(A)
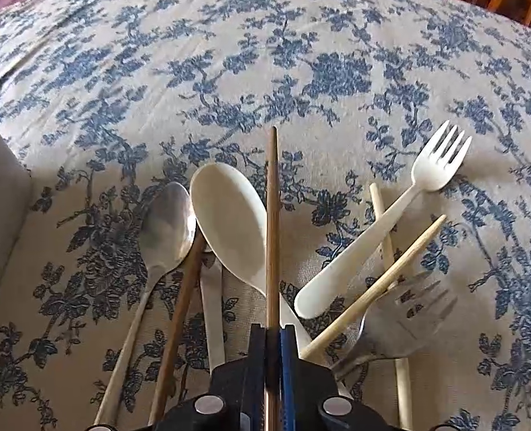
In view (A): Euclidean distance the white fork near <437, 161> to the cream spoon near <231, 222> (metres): 0.130
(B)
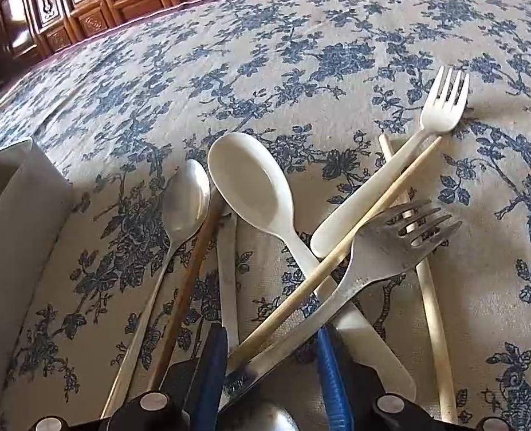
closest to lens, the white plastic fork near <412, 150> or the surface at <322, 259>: surface at <322, 259>
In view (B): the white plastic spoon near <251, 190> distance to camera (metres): 0.175
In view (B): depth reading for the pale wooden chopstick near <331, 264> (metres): 0.140
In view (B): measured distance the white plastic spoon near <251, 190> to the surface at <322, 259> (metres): 0.052
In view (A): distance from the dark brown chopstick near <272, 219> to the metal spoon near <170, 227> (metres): 0.058
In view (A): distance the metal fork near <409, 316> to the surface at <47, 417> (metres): 0.181
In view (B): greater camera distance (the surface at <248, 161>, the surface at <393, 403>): surface at <248, 161>
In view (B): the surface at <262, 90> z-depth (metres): 0.257
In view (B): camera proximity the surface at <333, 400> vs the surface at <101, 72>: surface at <333, 400>
